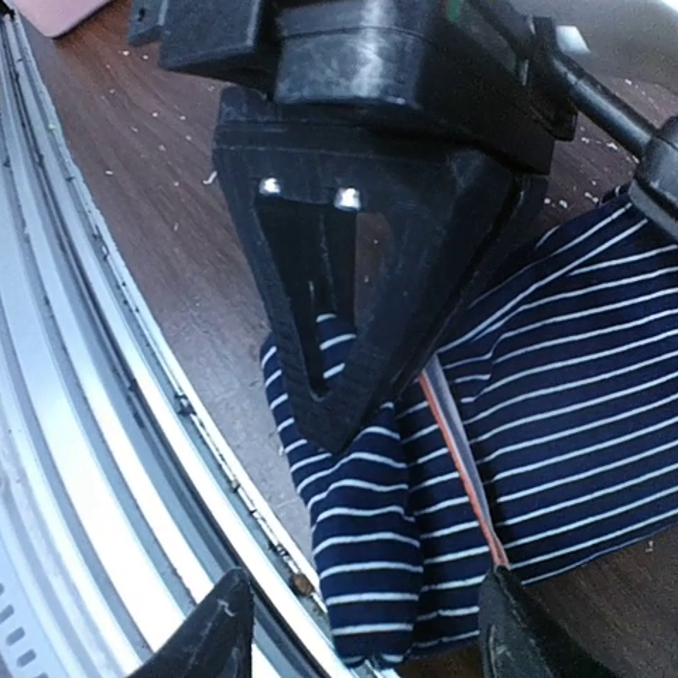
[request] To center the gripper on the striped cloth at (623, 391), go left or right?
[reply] Right
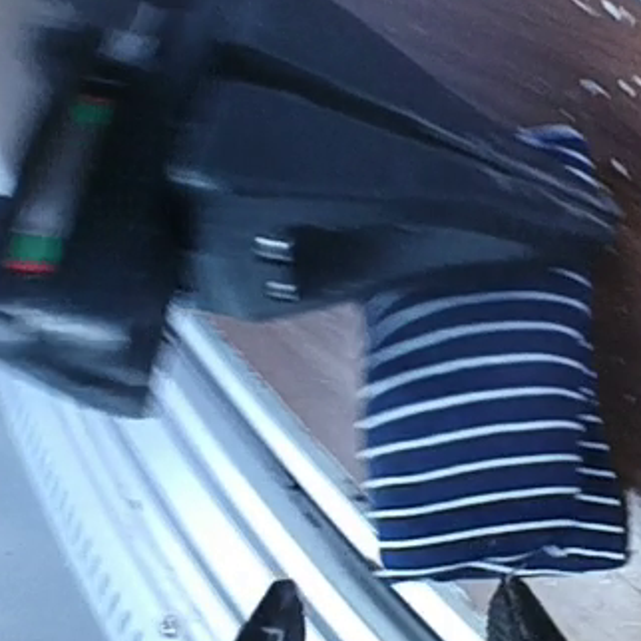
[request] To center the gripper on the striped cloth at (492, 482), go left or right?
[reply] Right
